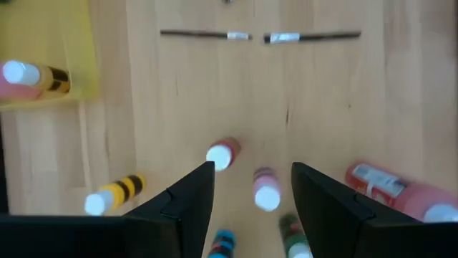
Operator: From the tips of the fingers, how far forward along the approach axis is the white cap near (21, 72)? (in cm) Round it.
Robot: Around 18 centimeters forward.
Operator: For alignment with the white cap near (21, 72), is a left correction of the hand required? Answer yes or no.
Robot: yes
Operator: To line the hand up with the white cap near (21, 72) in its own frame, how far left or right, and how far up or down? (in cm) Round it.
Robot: The gripper should go 26 centimeters left and 3 centimeters up.
